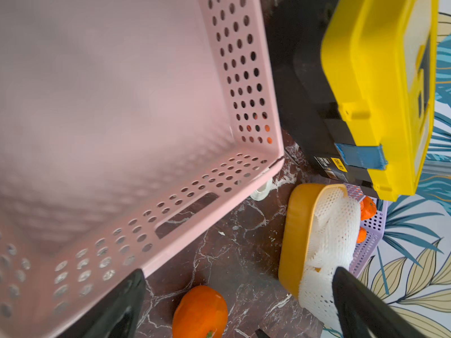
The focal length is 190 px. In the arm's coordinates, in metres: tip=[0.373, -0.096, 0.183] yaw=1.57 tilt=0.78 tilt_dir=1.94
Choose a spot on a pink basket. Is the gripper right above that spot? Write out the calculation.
Pink basket: at (125, 127)
Going straight down, the gripper lands at: (141, 195)
Error right in the picture ≈ -0.007 m
Error up in the picture ≈ 0.068 m
Picture right, in the arm's axes = (cos(yaw), sin(yaw)) = (cos(1.57), sin(1.57)) = (0.001, 1.000)
Picture up, in the arm's axes = (-sin(yaw), cos(yaw)) = (-1.000, 0.001)
Move = error right × picture right + error up × picture up = -0.007 × (0.001, 1.000) + 0.068 × (-1.000, 0.001) = (-0.068, -0.007) m
Target = tip + move = (0.373, -0.096) + (-0.068, -0.007) = (0.305, -0.103) m
Length of the move = √((-0.068)² + (-0.007)²) = 0.068 m
Lined up (within 0.02 m)? 0.068 ≥ 0.02, so no
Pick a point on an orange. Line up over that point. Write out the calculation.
Orange: at (200, 316)
Going straight down, the gripper lands at: (141, 195)
Error right in the picture ≈ 0.044 m
Error up in the picture ≈ -0.153 m
Picture right, in the arm's axes = (cos(yaw), sin(yaw)) = (cos(1.57), sin(1.57)) = (0.001, 1.000)
Picture up, in the arm's axes = (-sin(yaw), cos(yaw)) = (-1.000, 0.001)
Move = error right × picture right + error up × picture up = 0.044 × (0.001, 1.000) + (-0.153) × (-1.000, 0.001) = (0.153, 0.044) m
Target = tip + move = (0.373, -0.096) + (0.153, 0.044) = (0.526, -0.052) m
Length of the move = √(0.153² + 0.044²) = 0.159 m
Lined up before moving (within 0.02 m)? 0.159 ≥ 0.02, so no
